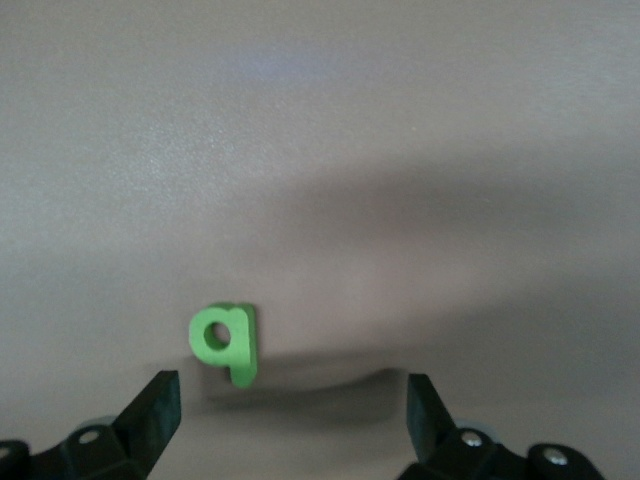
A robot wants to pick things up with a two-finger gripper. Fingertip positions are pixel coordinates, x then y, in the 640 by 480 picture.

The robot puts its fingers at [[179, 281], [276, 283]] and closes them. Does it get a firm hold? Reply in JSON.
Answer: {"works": false, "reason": "slips"}

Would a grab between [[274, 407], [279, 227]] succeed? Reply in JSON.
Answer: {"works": false, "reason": "slips"}

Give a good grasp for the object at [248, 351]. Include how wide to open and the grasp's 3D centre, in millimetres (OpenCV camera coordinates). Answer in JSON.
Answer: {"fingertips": [[168, 338], [283, 340]], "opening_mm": 47, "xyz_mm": [-39, 39, 154]}

